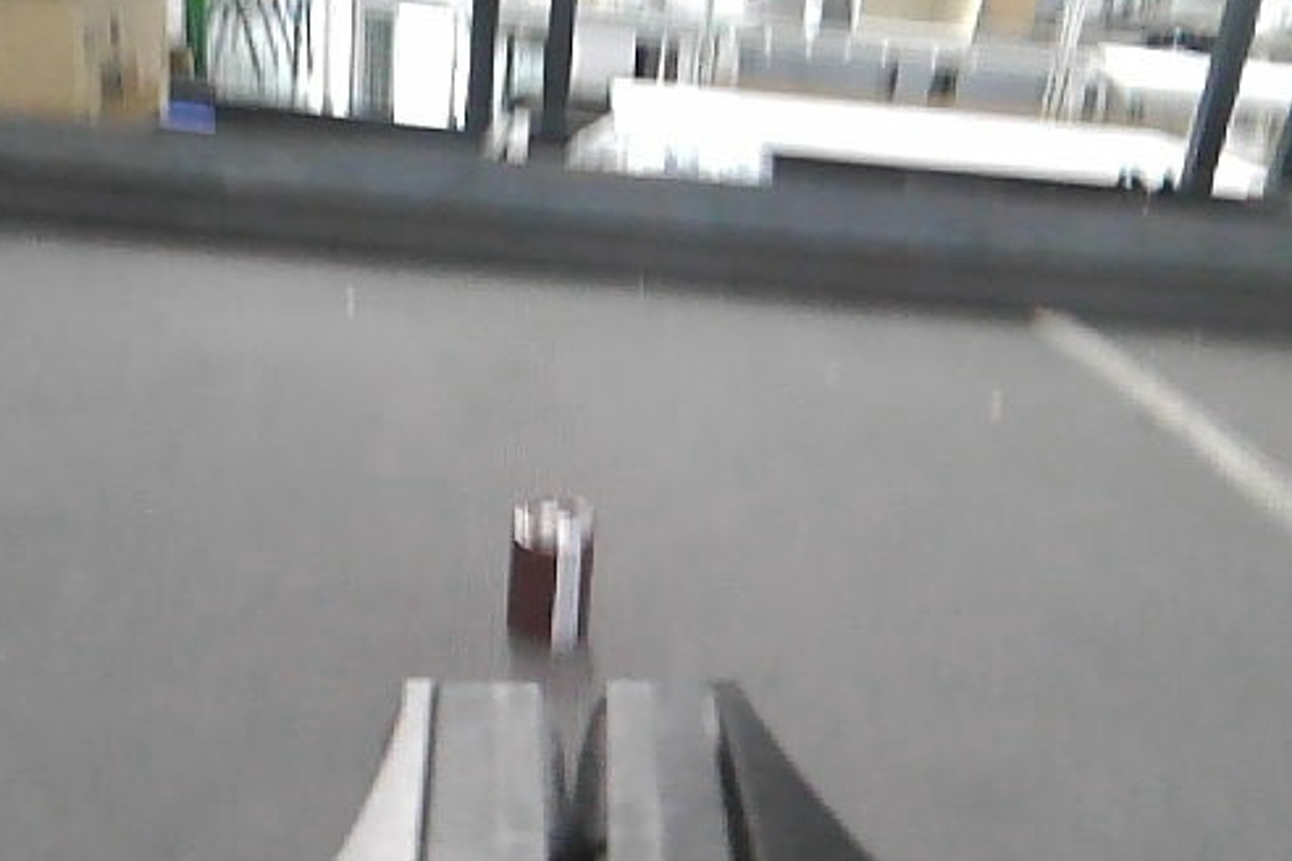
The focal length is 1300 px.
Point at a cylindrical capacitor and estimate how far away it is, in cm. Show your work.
Position in the image: (552, 557)
Opposite edges: (546, 643), (555, 499)
Apparent size = √((555 - 546)² + (643 - 499)²) = 144 px
True size ≈ 5.1 cm
Distance from the camera = focal length × true size / apparent size = 1300 × 5.1 / 144 = 46.0 cm
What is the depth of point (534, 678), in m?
0.457
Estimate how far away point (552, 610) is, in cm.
45.4
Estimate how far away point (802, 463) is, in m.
0.645
